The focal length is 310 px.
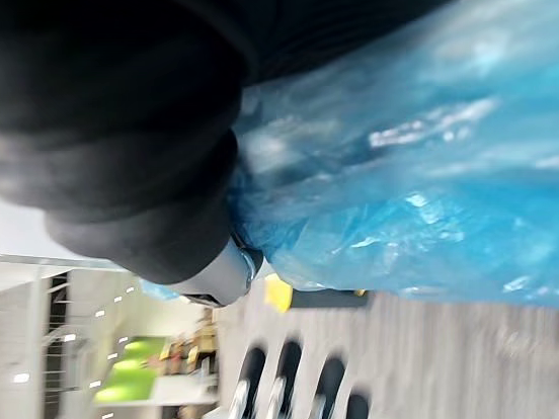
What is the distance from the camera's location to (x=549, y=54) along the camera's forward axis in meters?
0.132

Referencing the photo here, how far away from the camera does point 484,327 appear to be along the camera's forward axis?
84.9cm

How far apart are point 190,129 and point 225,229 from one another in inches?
1.79

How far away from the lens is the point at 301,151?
10.0cm

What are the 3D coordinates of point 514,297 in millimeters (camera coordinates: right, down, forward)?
(100, 37, 132)

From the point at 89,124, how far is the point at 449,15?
0.097 meters

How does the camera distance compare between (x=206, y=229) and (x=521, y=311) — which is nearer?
(x=206, y=229)

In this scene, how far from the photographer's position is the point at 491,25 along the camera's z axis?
0.450ft

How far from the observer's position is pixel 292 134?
3.90 inches

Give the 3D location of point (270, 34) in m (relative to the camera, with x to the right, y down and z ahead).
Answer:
(-0.002, -0.043, 0.075)

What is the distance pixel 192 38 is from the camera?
0.205 ft

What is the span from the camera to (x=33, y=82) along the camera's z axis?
0.193ft

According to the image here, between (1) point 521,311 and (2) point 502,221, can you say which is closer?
(2) point 502,221

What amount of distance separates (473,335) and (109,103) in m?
1.062

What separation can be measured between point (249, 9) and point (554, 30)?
14.2 cm

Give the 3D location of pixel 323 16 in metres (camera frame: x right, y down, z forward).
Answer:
(0.011, -0.050, 0.081)

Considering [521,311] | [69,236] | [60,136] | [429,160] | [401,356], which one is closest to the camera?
[60,136]

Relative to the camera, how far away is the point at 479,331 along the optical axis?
0.859 meters

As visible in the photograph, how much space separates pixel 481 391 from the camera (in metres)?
0.829

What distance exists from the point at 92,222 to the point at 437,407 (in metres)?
1.173

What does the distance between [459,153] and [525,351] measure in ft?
2.940

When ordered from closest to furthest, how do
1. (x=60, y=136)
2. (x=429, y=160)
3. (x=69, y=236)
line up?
(x=60, y=136) < (x=69, y=236) < (x=429, y=160)
